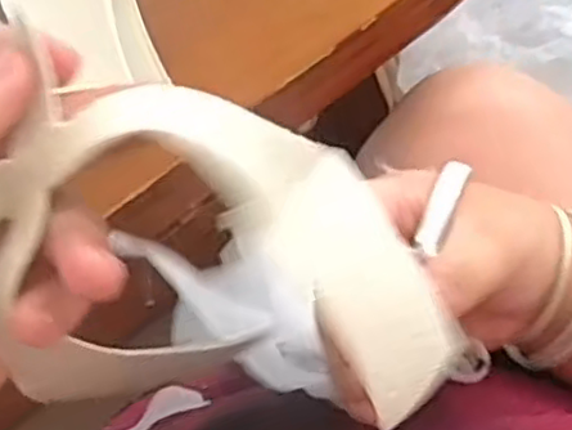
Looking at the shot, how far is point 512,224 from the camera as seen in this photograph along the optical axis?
0.317 m

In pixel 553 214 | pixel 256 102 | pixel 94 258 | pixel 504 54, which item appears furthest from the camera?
pixel 504 54

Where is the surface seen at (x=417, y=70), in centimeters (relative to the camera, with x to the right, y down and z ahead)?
(12.3, -13.6, 77.6)

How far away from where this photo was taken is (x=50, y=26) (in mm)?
428

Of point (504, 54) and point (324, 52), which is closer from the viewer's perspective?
point (324, 52)

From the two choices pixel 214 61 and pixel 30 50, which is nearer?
pixel 30 50

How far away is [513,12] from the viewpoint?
0.701 meters

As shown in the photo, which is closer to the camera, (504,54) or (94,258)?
(94,258)

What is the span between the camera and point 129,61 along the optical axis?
430 millimetres

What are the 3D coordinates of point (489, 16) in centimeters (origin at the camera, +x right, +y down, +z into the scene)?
(17.9, -17.5, 72.3)

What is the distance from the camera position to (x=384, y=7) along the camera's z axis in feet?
1.506

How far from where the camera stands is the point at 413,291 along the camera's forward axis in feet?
0.906

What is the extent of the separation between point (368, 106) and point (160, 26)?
244 mm

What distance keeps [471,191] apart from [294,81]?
0.492ft

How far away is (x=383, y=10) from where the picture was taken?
45.9 cm

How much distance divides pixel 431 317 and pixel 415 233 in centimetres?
4.8

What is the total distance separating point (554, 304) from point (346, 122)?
1.109 feet

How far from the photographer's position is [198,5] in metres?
0.465

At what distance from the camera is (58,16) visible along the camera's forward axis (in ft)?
1.409

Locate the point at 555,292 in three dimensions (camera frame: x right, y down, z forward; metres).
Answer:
(0.110, 0.032, 0.338)

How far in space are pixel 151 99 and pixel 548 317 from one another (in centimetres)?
20.6

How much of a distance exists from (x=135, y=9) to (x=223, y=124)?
0.827 feet

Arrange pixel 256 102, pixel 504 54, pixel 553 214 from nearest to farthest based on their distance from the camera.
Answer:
pixel 553 214, pixel 256 102, pixel 504 54
